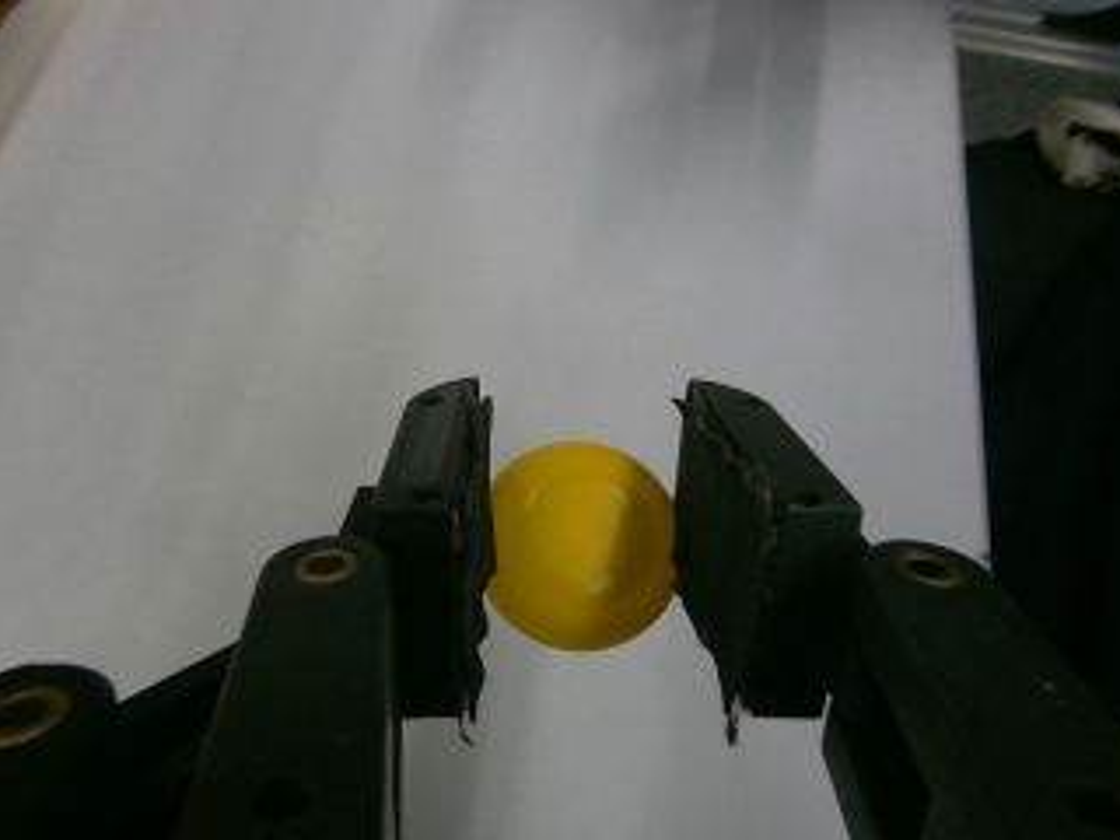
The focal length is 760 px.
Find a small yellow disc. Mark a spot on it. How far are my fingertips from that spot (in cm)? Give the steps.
Where the fingertips would meet: pixel (580, 464), depth ~ 11.2 cm
Small yellow disc: pixel (586, 516), depth ~ 8.9 cm
Ahead = object depth - fingertip depth = 8.9 - 11.2 = -2.3 cm
Right of the fingertips ~ -0.2 cm
Down from the fingertips ~ 0.5 cm
Distance = sqrt(ahead**2 + right**2 + down**2) = sqrt((-2.3)**2 + (-0.2)**2 + 0.5**2) = 2.4 cm
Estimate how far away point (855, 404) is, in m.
0.215
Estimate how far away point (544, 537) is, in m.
0.089
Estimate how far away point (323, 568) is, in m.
0.070
